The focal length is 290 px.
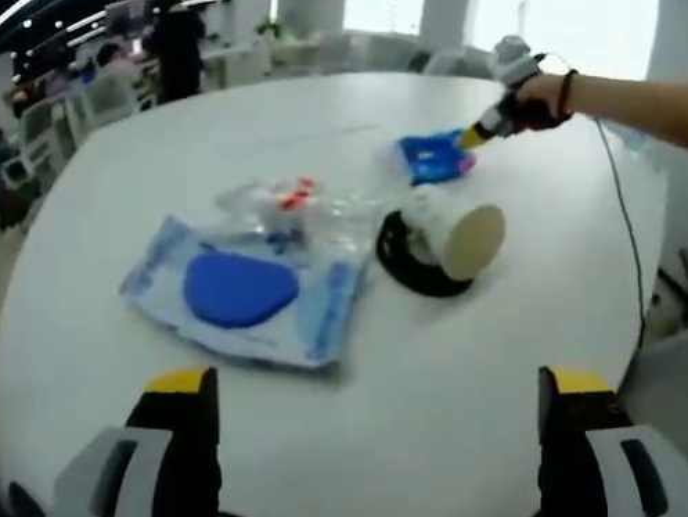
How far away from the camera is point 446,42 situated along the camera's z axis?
2.212 metres

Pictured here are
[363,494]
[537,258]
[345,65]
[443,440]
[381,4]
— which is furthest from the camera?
[381,4]

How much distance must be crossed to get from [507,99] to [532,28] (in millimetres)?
2373

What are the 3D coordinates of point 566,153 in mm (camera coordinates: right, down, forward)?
(579, -275, 572)

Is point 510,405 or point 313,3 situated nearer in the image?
point 510,405

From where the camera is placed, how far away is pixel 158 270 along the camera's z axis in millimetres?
242

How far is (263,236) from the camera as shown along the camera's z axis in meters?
0.284

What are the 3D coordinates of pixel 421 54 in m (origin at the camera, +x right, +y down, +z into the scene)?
(0.624, -1.755, 2.032)

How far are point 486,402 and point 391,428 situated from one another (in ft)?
0.235

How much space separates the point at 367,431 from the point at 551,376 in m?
0.122

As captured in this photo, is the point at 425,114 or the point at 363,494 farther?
the point at 425,114

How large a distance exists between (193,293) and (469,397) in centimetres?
23.1

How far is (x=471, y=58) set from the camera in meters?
2.071

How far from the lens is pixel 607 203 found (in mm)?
397

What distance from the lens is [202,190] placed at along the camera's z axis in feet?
1.188

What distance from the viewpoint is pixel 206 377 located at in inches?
3.61

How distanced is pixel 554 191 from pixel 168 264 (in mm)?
564

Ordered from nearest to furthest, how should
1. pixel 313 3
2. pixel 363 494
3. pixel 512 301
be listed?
1. pixel 363 494
2. pixel 512 301
3. pixel 313 3

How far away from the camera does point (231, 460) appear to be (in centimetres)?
14.5

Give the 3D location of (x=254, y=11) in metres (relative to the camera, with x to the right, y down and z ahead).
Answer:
(-1.749, -4.255, 3.640)

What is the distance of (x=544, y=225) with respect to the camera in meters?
0.329

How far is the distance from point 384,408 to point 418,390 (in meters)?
0.028

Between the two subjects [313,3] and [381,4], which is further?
[313,3]
